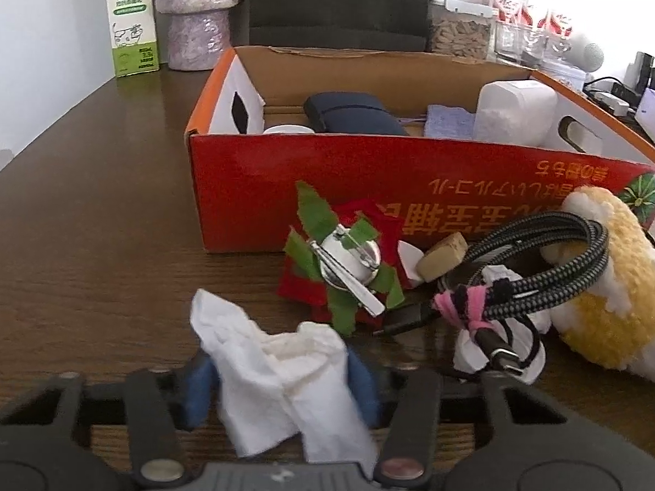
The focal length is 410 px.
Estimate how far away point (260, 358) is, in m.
0.13
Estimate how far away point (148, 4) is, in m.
0.52
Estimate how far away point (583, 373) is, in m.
0.16
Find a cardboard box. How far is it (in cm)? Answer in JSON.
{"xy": [398, 201], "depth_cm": 20.4}
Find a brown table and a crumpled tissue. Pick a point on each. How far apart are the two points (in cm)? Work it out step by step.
Brown table: at (57, 234), depth ~ 25.0 cm
Crumpled tissue: at (282, 377), depth ~ 12.4 cm
Gap across the image ~ 16.2 cm
Depth gap = 25.0 - 12.4 = 12.6 cm
Straight-line distance = sqrt(gap across the image**2 + depth gap**2) = sqrt(16.2**2 + 12.6**2) = 20.5 cm
